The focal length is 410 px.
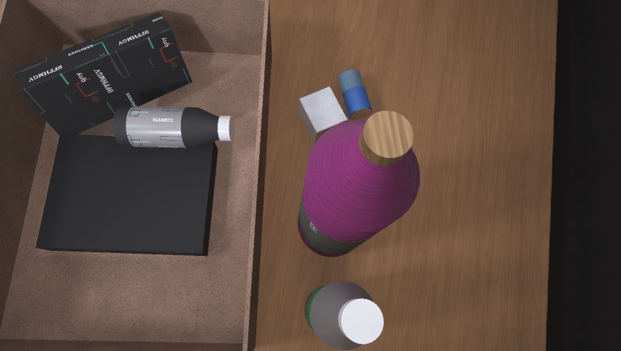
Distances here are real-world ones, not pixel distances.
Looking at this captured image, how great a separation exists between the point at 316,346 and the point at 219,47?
1.379ft

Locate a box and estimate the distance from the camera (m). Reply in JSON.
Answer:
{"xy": [129, 198], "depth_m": 0.498}

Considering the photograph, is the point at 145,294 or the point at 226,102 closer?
the point at 145,294

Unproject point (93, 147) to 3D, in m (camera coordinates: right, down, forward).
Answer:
(-0.270, -0.035, 0.513)

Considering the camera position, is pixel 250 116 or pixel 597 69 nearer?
pixel 250 116

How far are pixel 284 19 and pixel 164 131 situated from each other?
0.27 meters

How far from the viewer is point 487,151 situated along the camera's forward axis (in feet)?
1.91

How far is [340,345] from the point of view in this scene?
14.06 inches

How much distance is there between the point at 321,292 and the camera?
38.0cm

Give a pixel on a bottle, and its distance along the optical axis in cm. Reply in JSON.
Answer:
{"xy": [357, 183], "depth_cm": 27.4}

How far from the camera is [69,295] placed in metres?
0.49

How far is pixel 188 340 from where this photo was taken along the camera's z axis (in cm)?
48.8

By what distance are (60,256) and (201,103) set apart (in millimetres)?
262

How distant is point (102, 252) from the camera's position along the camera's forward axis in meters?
0.51

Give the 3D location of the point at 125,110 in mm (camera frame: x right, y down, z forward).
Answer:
(-216, -76, 481)

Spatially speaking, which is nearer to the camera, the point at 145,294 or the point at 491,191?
the point at 145,294

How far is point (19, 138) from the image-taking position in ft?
1.64

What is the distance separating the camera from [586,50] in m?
0.65

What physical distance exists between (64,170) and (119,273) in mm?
143

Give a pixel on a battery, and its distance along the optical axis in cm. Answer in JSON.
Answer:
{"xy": [354, 94], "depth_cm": 55.9}
